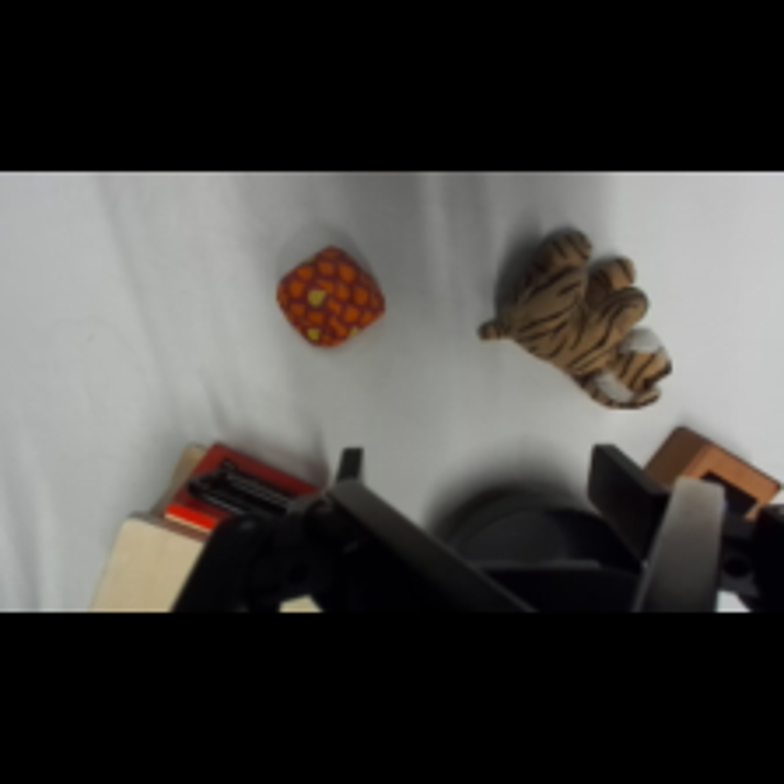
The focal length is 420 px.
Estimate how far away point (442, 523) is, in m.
0.390
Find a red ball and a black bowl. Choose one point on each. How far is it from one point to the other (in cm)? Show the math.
Red ball: pixel (330, 295), depth ≈ 26.8 cm
Black bowl: pixel (526, 530), depth ≈ 39.2 cm
Offset in the image plane ≈ 24.9 cm
Depth offset = 39.2 − 26.8 = 12.4 cm
Total distance = √(offset in the image plane² + depth offset²) = √(24.9² + 12.4²) = 27.8 cm
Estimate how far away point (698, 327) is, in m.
0.349
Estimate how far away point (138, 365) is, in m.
0.330
